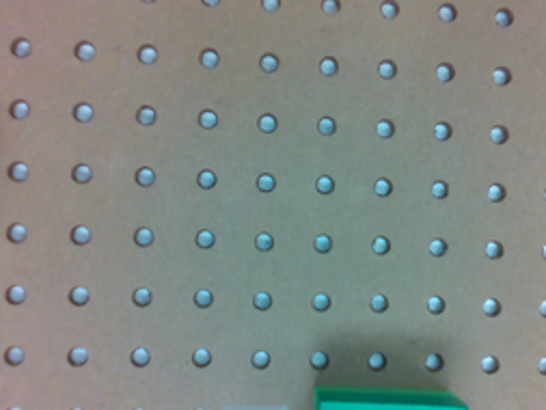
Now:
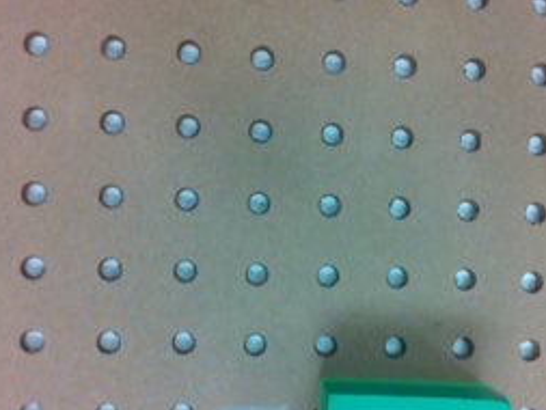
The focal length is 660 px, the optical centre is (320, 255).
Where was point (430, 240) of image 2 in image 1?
[407, 272]
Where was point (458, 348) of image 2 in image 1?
[430, 363]
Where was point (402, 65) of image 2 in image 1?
[383, 128]
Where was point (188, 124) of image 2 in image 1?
[207, 177]
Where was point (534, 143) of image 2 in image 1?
[493, 191]
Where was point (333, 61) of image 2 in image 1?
[326, 124]
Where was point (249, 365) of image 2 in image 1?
[255, 377]
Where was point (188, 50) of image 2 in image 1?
[207, 118]
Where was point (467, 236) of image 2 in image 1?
[437, 268]
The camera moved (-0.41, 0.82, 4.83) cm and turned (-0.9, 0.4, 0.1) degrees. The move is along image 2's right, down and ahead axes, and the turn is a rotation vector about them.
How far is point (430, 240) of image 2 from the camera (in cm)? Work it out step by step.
Same point in image 1: (407, 272)
Lens distortion: small
Corrected for the turn = (407, 272) rotated by (0.9, -0.4, -0.1) degrees = (402, 261)
Parallax in x = 402 - 430 = -28 px
Pixels from centre = 402 - 320 = 82 px
Depth = (focal length * move right - pixels from centre * move ahead) / parallax = (660 * (-0.41) - 82 * 4.83) / (-28) = (-270.6 - 396.06) / (-28) = -666.66 / (-28) = 23.8 cm
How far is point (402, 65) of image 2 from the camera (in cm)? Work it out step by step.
Same point in image 1: (383, 128)
Lens distortion: small
Corrected for the turn = (383, 128) rotated by (0.9, -0.4, -0.1) degrees = (378, 117)
Parallax in y = 117 - 65 = 52 px
Pixels from centre = 117 - 255 = -138 px
Depth = (focal length * move down - pixels from centre * move ahead) / parallax = (660 * 0.82 - (-138) * 4.83) / 52 = (541.2 - (-666.54)) / 52 = 1207.74 / 52 = 23.2 cm
